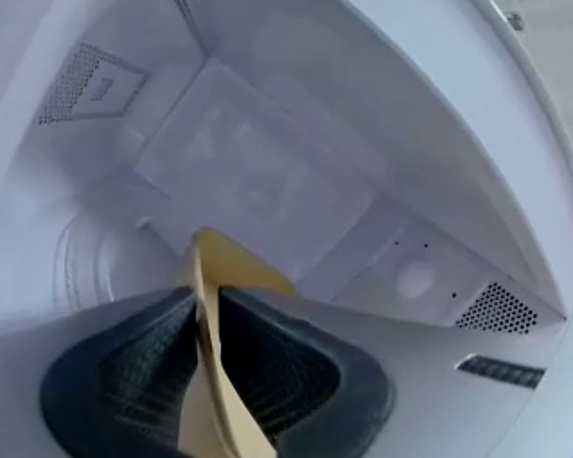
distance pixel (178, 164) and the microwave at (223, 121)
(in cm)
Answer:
7.6 centimeters
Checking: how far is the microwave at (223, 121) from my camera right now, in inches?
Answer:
11.3 inches
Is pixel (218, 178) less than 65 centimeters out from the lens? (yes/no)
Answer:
yes
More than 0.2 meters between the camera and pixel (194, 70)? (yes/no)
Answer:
yes
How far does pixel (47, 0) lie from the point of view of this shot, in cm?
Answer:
3.4 centimeters
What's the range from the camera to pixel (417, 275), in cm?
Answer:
25.8 centimeters
